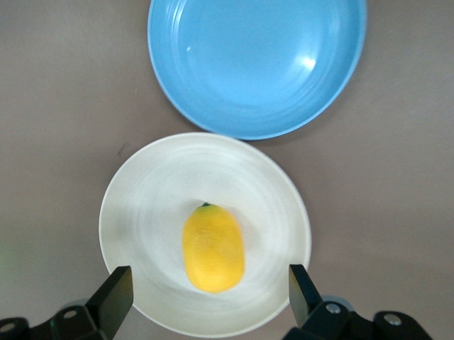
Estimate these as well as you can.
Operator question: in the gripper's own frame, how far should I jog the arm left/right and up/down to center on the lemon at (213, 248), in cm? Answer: left by 0.3 centimetres; down by 2.1 centimetres
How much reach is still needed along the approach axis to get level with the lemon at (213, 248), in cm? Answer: roughly 8.6 centimetres
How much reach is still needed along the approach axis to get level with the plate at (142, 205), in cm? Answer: roughly 14.9 centimetres
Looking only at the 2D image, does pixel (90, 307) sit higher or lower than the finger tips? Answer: lower
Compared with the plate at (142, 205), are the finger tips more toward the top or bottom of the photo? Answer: bottom
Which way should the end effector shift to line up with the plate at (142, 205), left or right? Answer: left
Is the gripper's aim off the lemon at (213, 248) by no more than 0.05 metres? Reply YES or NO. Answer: YES
